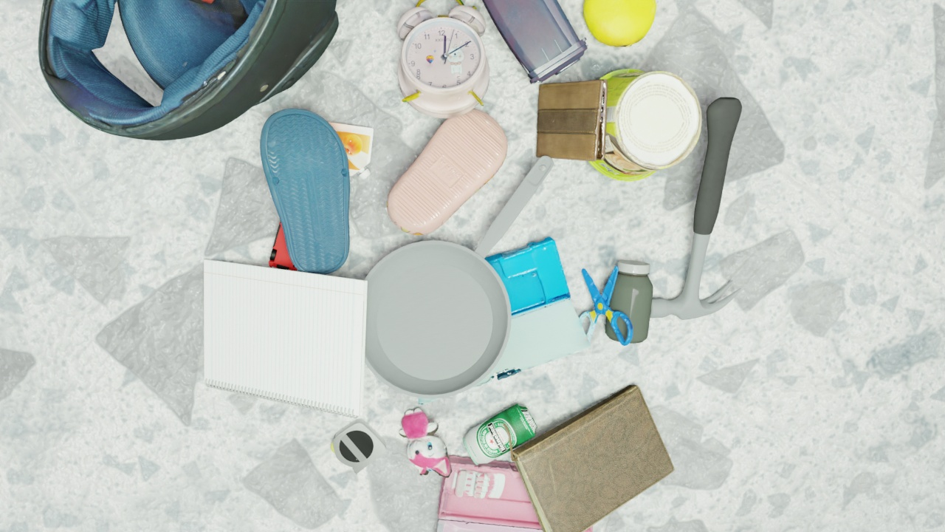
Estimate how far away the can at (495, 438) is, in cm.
96.0
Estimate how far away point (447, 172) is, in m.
0.834
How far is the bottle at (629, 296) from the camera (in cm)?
93.7
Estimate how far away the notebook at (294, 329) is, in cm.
88.1
